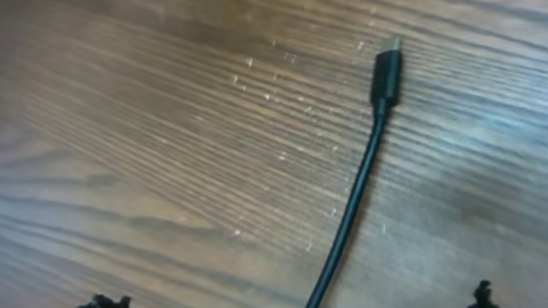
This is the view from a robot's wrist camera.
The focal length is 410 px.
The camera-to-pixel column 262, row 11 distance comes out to 7.9 inches.
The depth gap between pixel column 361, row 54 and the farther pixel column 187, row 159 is 1.4 inches.
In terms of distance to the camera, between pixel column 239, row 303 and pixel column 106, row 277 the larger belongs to pixel column 106, row 277.
